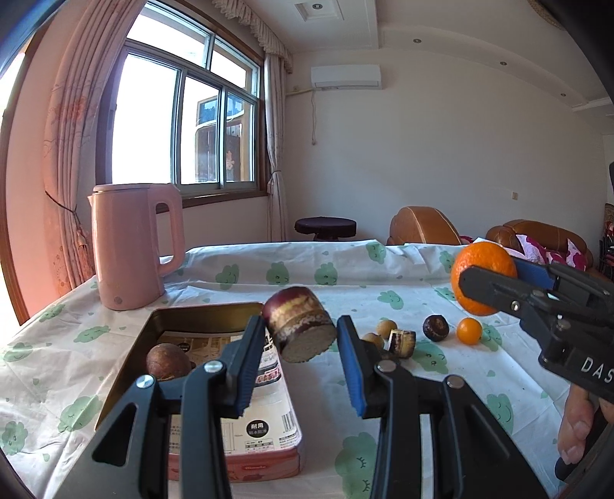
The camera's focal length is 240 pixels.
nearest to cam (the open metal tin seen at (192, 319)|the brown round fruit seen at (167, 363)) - the brown round fruit
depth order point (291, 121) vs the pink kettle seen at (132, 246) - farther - point (291, 121)
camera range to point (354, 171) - 2.38m
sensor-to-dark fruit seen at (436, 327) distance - 0.26m
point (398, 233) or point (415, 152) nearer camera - point (398, 233)
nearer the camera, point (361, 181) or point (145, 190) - point (145, 190)
